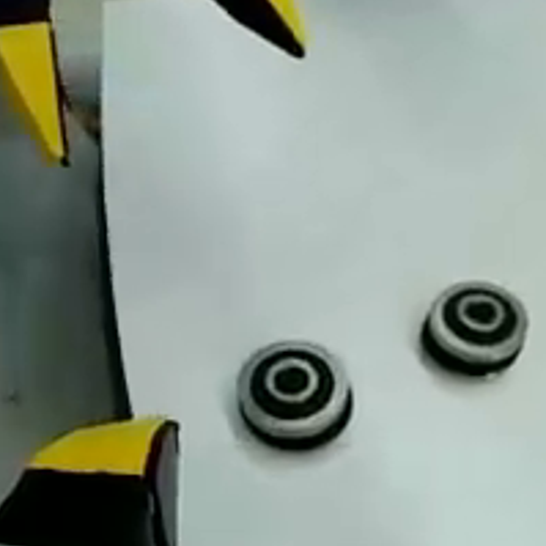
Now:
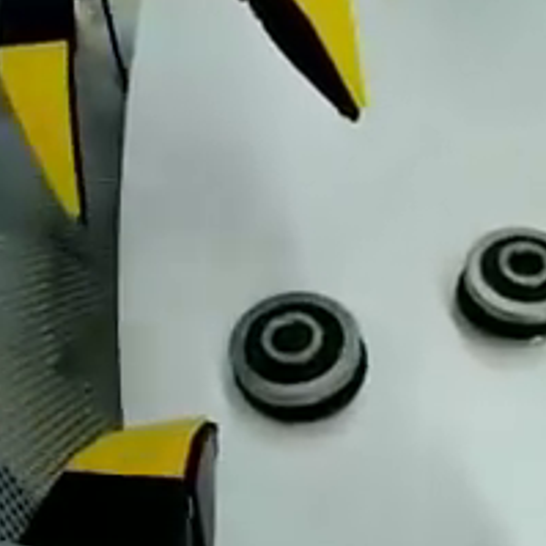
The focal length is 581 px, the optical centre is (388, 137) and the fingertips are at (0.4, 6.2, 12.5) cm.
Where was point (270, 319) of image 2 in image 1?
[271, 364]
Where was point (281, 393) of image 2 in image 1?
[283, 427]
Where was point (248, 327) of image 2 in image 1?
[252, 371]
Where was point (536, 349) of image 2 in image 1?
[491, 384]
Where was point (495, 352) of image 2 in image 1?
[456, 386]
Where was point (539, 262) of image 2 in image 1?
[492, 311]
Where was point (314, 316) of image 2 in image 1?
[308, 362]
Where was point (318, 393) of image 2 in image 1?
[315, 427]
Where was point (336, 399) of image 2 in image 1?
[328, 432]
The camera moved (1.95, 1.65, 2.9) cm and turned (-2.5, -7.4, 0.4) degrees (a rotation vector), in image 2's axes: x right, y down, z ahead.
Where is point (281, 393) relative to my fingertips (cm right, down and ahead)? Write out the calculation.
Match in image 1: (283, 427)
Lens distortion: large, but it mostly cancels out here
Without the rotation = (283, 427) rotated by (2.5, 7.4, -0.4) degrees = (362, 393)
Shift in x = 362 - 281 = 81 px
Pixels from centre = 362 - 388 = -26 px
Depth = (focal length × move right - pixels from centre × move ahead) / shift = (581 × 1.95 - (-26) × 2.9) / 81 = (1132.95 - (-75.4)) / 81 = 1208.35 / 81 = 14.9 cm
Right of the camera ≈ -3.0 cm
Down from the camera ≈ 7.1 cm
From the fingertips = (right, down, depth) - fingertips = (-3.0, 7.1, 14.9) - (0.4, 6.2, 12.5) = (-3.4, 0.9, 2.4) cm
Between the fingers? no
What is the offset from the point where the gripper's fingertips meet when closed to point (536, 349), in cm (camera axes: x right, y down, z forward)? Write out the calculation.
Match in image 1: (491, 384)
Lens distortion: large, but it mostly cancels out here
Without the rotation = (491, 384) rotated by (2.5, 7.4, -0.4) degrees = (570, 361)
Shift in x = 570 - 536 = 34 px
Pixels from centre = 570 - 388 = 182 px
Depth = (focal length × move right - pixels from centre × move ahead) / shift = (581 × 1.95 - 182 × 2.9) / 34 = (1132.95 - 527.8) / 34 = 605.15 / 34 = 17.8 cm
Right of the camera ≈ 4.8 cm
Down from the camera ≈ 6.9 cm
From the fingertips = (right, down, depth) - fingertips = (4.8, 6.9, 17.8) - (0.4, 6.2, 12.5) = (4.4, 0.7, 5.3) cm
Between the fingers? no
